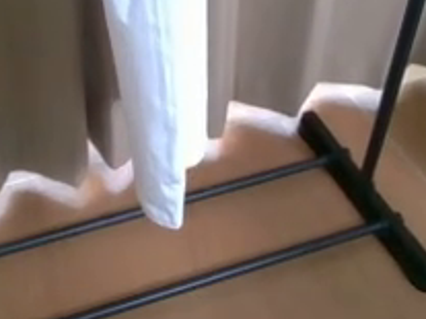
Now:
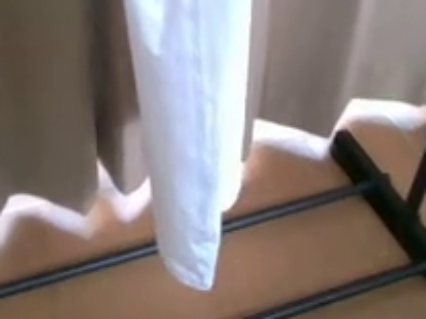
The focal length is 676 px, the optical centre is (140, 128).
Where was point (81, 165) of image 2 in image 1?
[73, 144]
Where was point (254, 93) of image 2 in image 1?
[225, 76]
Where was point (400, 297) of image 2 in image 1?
[354, 253]
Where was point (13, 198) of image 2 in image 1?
[12, 174]
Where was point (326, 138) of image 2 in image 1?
[294, 118]
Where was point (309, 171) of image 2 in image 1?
[279, 147]
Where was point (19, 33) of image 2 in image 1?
[18, 21]
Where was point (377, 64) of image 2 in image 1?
[339, 53]
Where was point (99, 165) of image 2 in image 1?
[89, 143]
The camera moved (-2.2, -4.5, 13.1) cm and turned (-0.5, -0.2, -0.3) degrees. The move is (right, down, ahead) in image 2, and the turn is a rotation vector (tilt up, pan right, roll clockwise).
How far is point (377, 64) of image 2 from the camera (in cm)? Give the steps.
Same point in image 1: (339, 53)
Lens distortion: small
With the camera's turn undone = (339, 53) rotated by (0.5, 0.2, 0.3) degrees = (342, 48)
Disparity in x = 342 - 377 = -35 px
Pixels from centre = 342 - 140 = 202 px
Depth = (focal length × move right - pixels from centre × move ahead) / disparity = (676 × (-2.2) - 202 × 13.1) / (-35) = (-1487.2 - 2646.2) / (-35) = -4133.4 / (-35) = 118.1 cm
